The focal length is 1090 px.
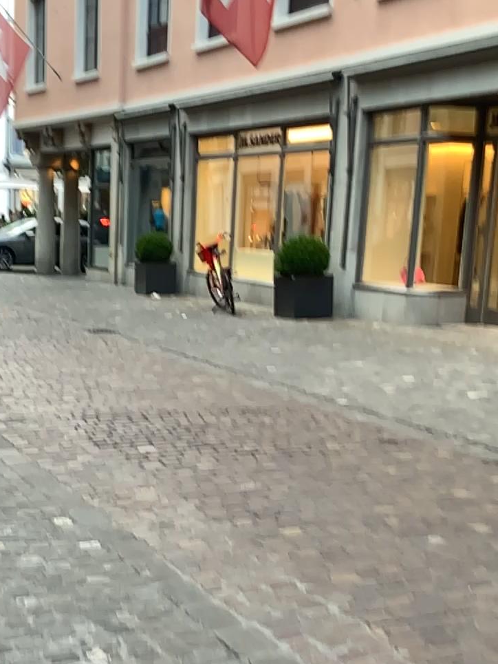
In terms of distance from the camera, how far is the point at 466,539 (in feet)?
14.9

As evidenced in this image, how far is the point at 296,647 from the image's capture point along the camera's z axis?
3.39 metres

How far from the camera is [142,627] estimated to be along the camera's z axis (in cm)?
352

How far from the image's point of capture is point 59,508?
485 centimetres

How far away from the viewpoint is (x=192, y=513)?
192 inches

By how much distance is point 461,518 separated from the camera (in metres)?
4.85

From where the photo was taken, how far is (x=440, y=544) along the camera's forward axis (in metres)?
4.48
